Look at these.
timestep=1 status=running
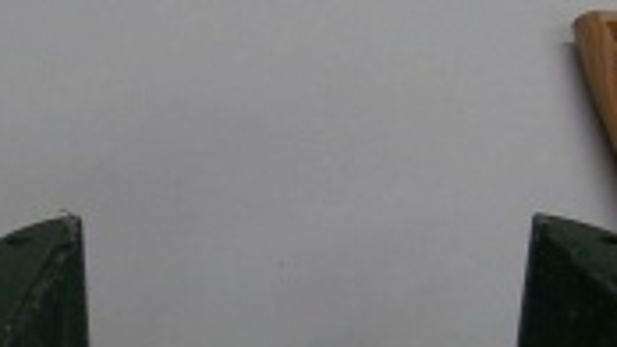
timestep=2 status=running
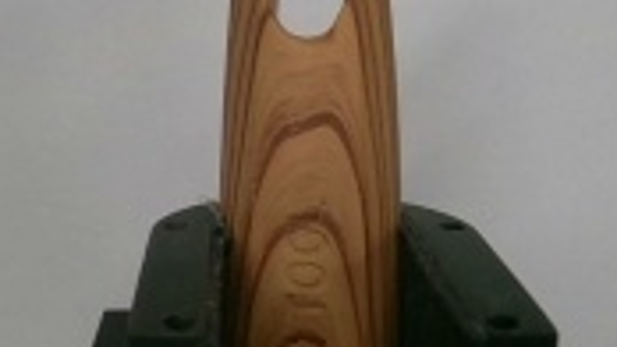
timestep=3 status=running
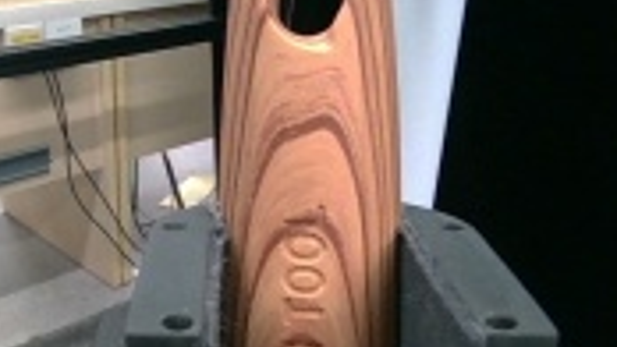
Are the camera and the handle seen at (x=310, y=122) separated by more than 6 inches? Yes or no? no
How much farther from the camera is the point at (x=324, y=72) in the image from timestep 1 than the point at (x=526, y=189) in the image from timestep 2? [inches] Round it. 1 inch
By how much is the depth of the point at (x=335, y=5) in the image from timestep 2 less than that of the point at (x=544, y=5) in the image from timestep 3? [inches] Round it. 42 inches
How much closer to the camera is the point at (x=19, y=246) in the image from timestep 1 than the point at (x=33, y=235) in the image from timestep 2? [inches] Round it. 3 inches
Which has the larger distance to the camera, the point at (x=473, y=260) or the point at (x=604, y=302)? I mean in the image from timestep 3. the point at (x=604, y=302)
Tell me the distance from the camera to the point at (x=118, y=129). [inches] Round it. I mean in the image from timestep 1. 7 inches
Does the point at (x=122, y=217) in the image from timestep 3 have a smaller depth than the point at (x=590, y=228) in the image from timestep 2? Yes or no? no
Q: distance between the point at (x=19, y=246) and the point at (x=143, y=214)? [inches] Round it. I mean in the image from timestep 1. 3 inches
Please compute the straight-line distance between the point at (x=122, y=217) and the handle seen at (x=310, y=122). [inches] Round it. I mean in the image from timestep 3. 74 inches
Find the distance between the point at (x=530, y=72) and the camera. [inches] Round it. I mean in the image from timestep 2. 7 inches
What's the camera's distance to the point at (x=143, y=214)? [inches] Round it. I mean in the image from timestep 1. 6 inches
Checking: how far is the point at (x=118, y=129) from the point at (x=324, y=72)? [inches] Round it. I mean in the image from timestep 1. 2 inches
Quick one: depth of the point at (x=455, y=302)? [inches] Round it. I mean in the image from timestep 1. 6 inches
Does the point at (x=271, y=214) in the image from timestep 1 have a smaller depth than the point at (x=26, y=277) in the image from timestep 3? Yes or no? yes
